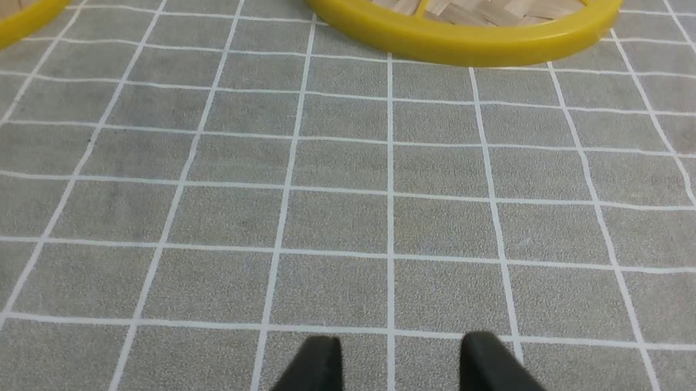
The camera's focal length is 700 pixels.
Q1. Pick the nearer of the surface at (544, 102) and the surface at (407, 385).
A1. the surface at (407, 385)

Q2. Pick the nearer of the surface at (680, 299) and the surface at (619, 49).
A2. the surface at (680, 299)

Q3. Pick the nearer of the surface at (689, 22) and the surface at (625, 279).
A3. the surface at (625, 279)

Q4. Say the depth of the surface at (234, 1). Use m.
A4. 0.409m

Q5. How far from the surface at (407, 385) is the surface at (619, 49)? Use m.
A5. 0.248m

